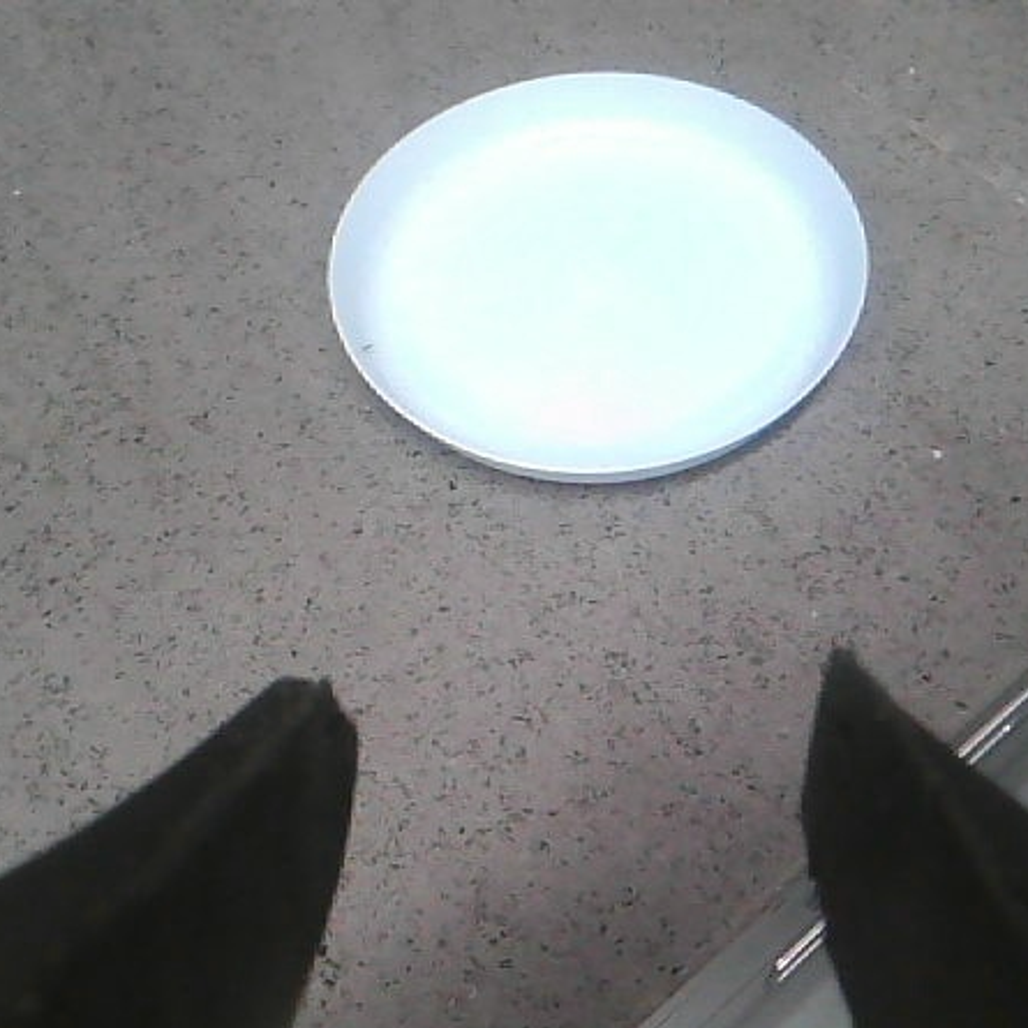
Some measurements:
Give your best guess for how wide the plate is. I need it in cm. About 18.2 cm.
